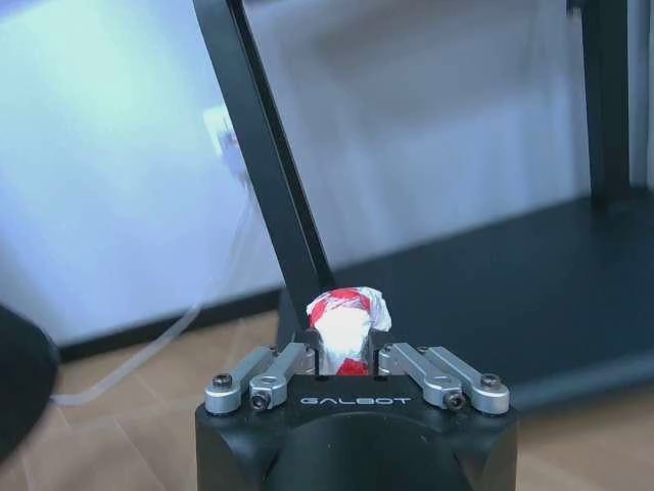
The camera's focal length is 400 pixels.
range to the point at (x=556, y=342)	0.457 metres
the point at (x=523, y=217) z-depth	0.749 metres
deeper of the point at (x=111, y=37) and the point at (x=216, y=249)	The point at (x=216, y=249)
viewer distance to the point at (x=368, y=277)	0.726 metres
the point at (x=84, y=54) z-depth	0.701 metres
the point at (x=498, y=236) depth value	0.715 metres
